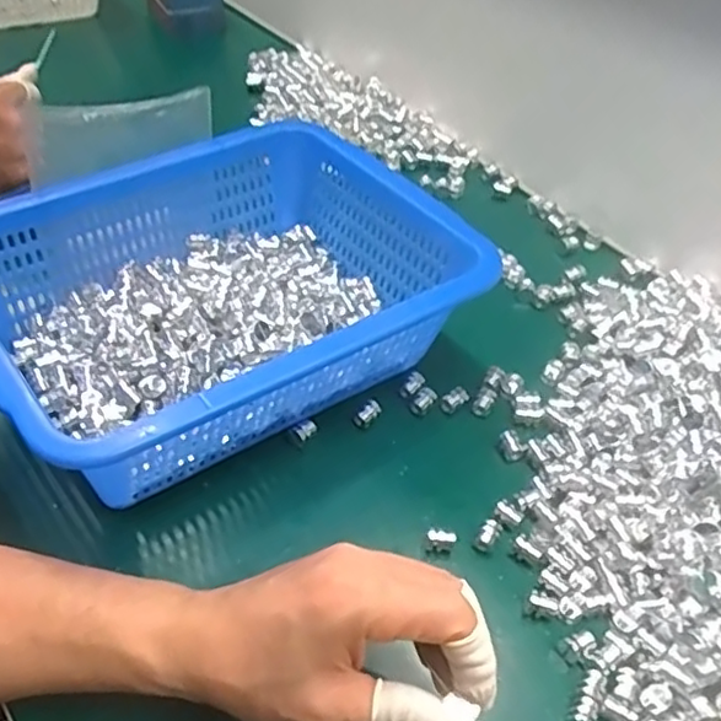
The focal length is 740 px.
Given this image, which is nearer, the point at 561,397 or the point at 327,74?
the point at 561,397

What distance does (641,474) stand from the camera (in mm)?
455

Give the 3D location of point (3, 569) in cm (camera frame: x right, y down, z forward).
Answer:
(-16.5, 9.6, 31.9)

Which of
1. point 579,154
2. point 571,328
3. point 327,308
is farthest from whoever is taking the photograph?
point 579,154

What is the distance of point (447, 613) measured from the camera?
0.919 ft

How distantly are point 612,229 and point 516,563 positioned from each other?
365 mm

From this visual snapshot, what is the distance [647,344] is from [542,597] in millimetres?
224

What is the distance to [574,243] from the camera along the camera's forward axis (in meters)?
0.665

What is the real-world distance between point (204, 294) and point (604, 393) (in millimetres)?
276

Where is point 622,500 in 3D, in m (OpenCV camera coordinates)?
(0.151, 0.083, 0.440)

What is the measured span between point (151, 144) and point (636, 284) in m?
0.383

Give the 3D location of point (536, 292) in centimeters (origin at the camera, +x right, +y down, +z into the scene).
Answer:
(13.4, -4.9, 60.2)

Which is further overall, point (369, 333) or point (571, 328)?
point (571, 328)

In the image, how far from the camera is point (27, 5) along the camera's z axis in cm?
88.1

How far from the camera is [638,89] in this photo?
2.401 feet

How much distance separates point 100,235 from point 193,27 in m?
0.513

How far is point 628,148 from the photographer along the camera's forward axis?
27.91 inches

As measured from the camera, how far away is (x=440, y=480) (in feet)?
1.519

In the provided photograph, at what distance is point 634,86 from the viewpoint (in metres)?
0.738

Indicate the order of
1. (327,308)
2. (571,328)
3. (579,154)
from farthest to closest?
(579,154), (571,328), (327,308)

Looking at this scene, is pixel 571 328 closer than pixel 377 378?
No

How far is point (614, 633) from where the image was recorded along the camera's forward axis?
1.268 feet

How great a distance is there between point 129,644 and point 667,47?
682 millimetres
